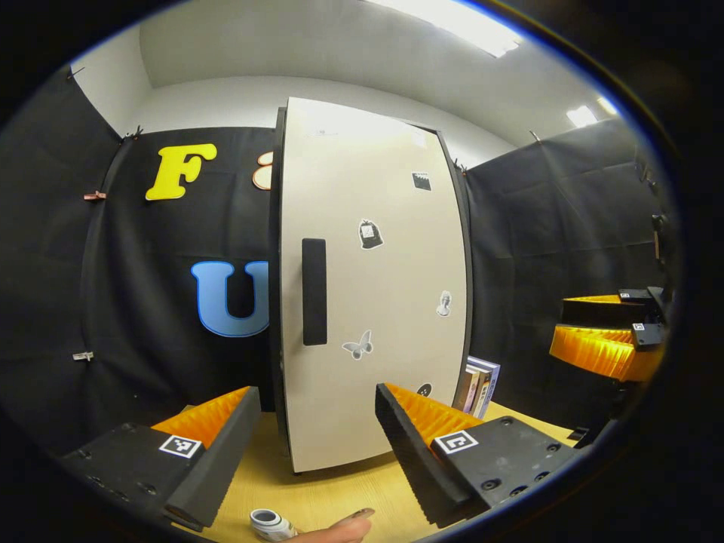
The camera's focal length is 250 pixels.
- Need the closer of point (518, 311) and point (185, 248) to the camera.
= point (185, 248)
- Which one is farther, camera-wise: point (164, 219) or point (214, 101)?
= point (214, 101)
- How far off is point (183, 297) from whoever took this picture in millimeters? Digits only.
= 688
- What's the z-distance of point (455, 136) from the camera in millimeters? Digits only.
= 1689
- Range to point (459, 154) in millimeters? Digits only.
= 1647
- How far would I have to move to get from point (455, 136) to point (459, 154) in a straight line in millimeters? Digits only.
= 243
